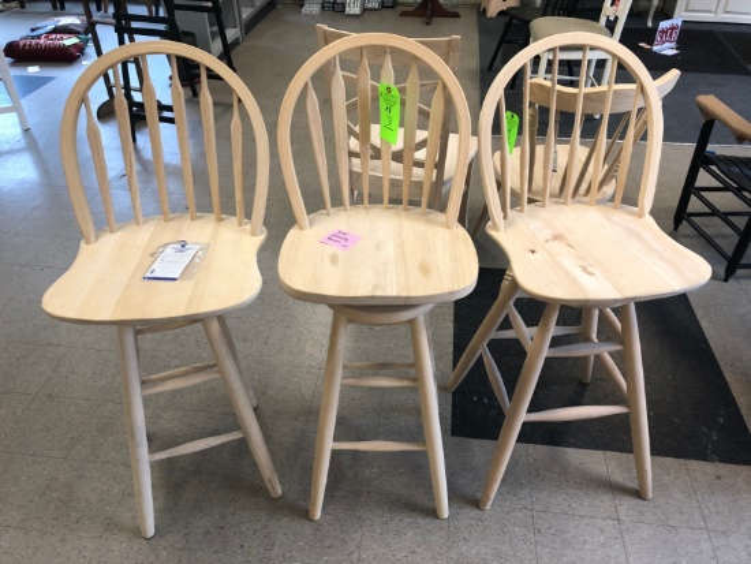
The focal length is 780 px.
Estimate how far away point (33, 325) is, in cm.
218.5
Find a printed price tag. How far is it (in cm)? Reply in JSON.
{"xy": [389, 112], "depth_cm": 158.6}
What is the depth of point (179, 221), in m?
1.689
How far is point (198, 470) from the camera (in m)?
1.804
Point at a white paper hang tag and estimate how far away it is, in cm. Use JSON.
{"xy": [171, 261], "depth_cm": 153.2}
